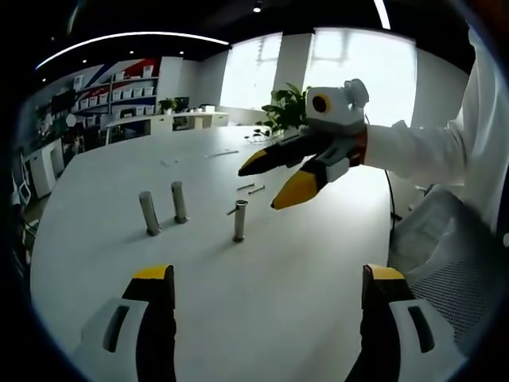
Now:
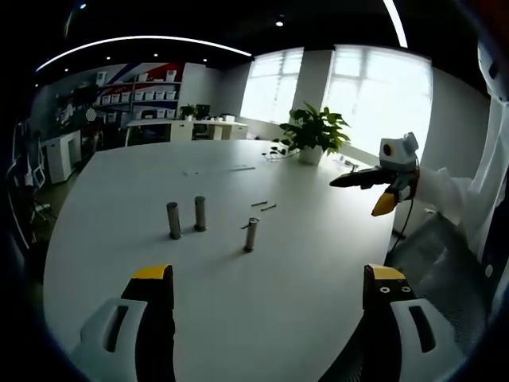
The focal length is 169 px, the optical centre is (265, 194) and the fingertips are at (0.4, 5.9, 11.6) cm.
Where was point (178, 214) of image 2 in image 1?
[153, 206]
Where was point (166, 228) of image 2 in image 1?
[143, 223]
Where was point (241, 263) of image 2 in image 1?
[232, 255]
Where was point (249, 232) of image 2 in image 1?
[237, 218]
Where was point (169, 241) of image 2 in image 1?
[146, 238]
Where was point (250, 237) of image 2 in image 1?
[239, 224]
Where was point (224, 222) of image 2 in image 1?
[208, 210]
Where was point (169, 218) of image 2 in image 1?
[144, 211]
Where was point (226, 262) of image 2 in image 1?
[215, 255]
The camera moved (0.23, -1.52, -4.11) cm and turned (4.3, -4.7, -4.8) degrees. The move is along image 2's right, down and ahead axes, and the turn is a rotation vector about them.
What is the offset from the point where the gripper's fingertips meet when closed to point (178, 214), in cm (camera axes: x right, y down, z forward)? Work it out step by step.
In image 1: (153, 206)
Lens distortion: too large to triangulate
Depth by eye ≈ 25.3 cm
Right of the camera ≈ -14.5 cm
Down from the camera ≈ 3.4 cm
Offset = (right, down, depth) - fingertips = (-14.5, 3.4, 25.3) - (0.4, 5.9, 11.6) = (-14.9, -2.5, 13.7) cm
Between the fingers? no
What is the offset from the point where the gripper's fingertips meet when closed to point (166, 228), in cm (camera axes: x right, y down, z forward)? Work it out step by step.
In image 1: (143, 223)
Lens distortion: too large to triangulate
Depth by eye ≈ 27.9 cm
Right of the camera ≈ -18.9 cm
Down from the camera ≈ 6.5 cm
Offset = (right, down, depth) - fingertips = (-18.9, 6.5, 27.9) - (0.4, 5.9, 11.6) = (-19.3, 0.6, 16.3) cm
Between the fingers? no
